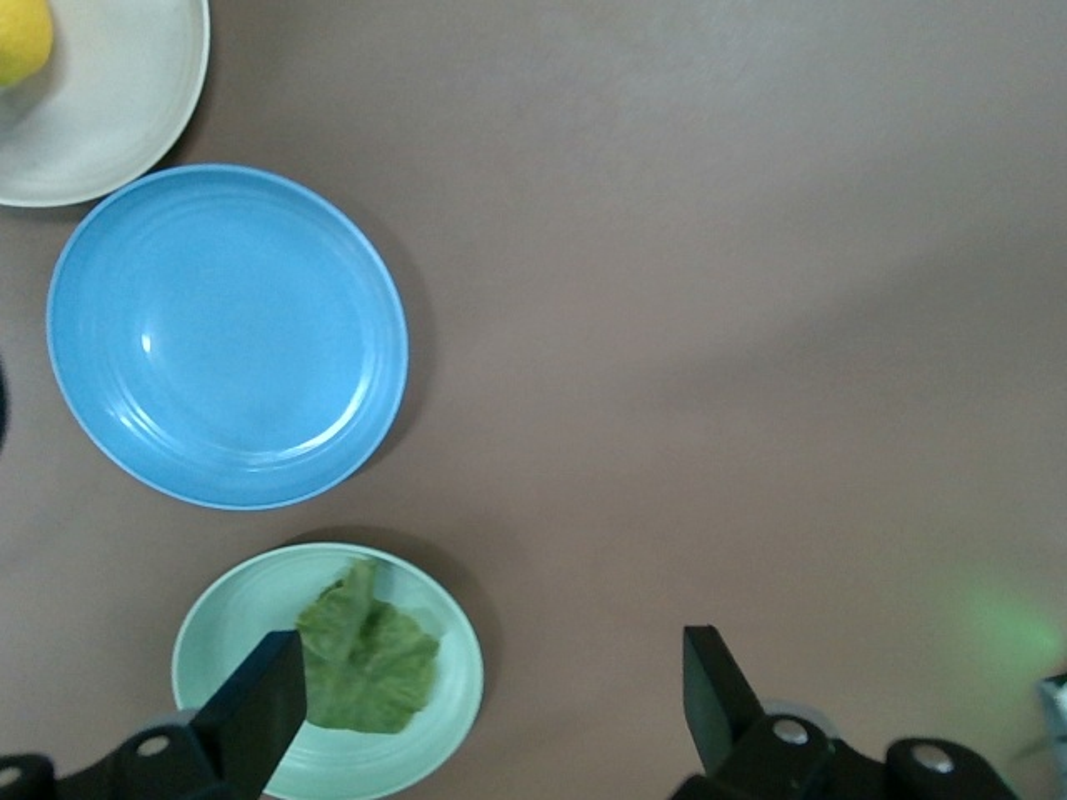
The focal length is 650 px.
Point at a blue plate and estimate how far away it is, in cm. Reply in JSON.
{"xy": [227, 334], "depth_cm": 38.4}
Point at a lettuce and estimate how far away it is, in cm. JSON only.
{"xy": [367, 654], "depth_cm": 43.3}
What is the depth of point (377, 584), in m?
0.427
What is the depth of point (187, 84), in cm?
34.1
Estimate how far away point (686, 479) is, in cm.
43.4
